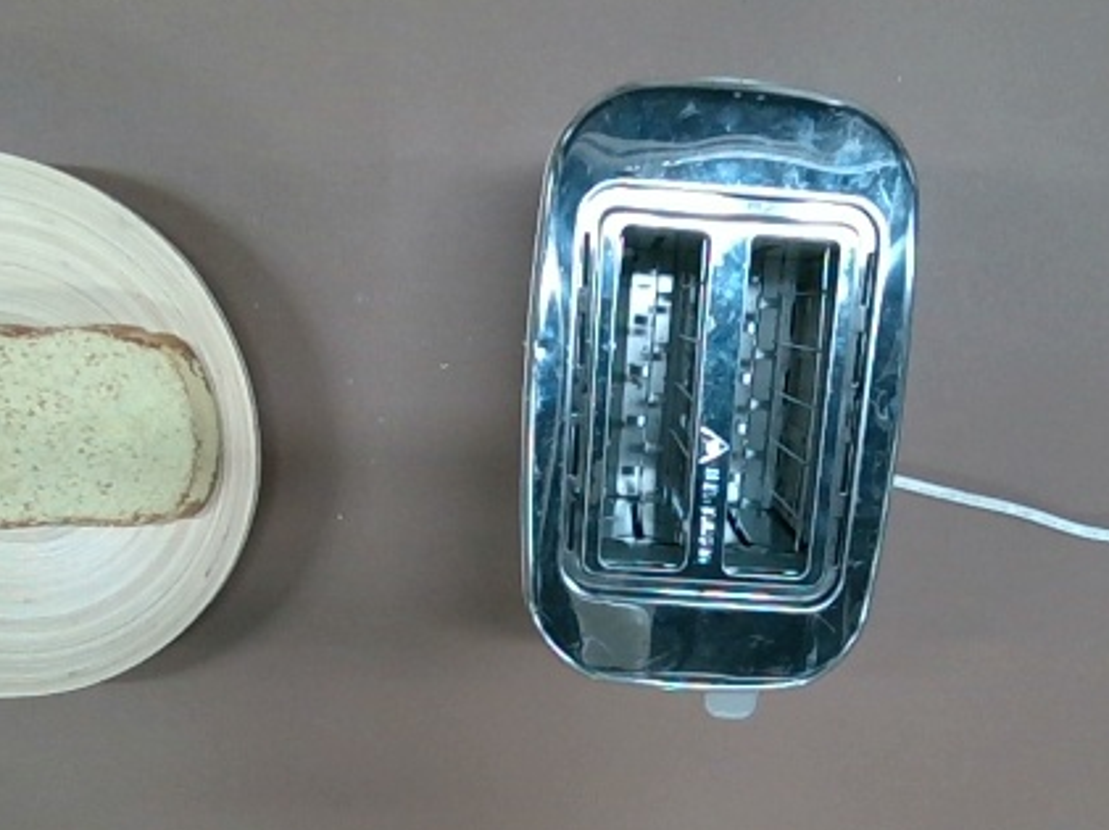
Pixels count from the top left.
**Would turning the camera right swing it away from or toward the toaster?**
toward

**Is the toaster neither left of the centre nor in the exact middle of the photo?**
yes

